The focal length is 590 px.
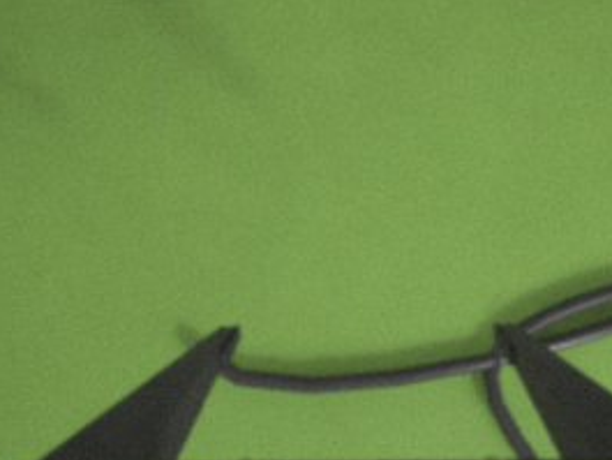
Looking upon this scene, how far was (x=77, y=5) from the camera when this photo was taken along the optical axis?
0.26 m

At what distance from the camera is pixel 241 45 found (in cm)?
25.1

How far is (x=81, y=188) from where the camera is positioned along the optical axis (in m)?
0.24

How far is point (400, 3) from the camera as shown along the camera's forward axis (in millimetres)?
254

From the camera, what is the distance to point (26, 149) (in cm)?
24.3

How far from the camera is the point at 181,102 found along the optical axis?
0.807 ft
